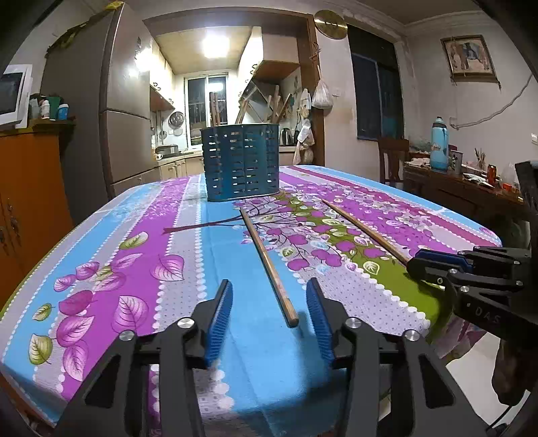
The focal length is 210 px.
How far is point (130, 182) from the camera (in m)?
0.87
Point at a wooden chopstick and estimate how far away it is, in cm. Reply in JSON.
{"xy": [290, 314], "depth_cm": 12.4}
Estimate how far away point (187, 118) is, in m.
3.08
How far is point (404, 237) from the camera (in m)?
0.22
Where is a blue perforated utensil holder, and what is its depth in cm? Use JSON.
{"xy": [239, 154], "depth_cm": 35.1}
